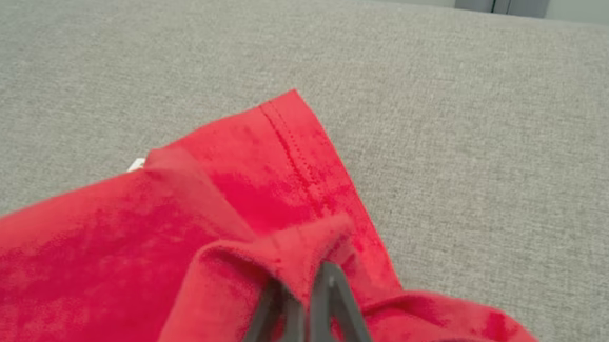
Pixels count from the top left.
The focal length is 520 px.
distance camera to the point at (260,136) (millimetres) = 222
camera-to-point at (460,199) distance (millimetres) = 220
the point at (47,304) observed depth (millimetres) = 122
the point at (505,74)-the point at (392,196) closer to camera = point at (392,196)
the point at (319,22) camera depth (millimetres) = 332
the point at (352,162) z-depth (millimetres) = 238
